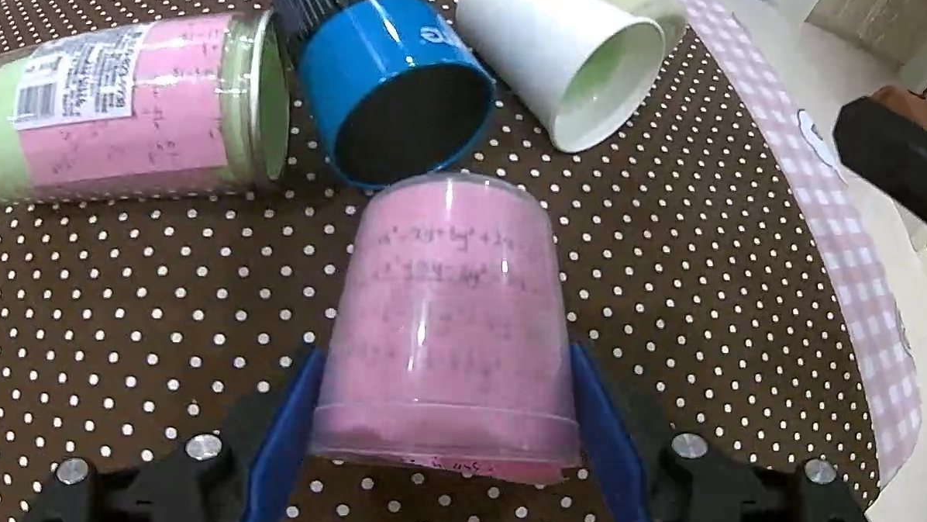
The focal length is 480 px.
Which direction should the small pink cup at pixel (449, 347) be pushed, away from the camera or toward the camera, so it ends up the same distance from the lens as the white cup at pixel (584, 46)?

away from the camera

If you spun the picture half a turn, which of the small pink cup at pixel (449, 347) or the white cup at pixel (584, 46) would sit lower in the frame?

the white cup

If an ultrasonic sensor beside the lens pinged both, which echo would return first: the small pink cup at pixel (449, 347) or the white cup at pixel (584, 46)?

the small pink cup

